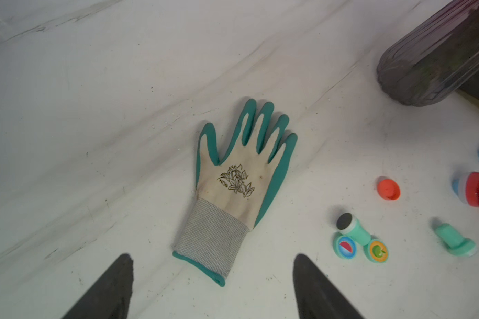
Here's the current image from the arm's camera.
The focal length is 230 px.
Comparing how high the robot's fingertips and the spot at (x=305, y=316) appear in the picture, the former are higher.
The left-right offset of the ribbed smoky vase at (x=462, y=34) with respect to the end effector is 28 cm right.
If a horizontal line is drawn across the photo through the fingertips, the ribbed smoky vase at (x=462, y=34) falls above it.
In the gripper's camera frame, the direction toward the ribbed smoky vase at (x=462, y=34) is up.
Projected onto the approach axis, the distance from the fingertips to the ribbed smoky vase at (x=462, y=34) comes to 22 cm.
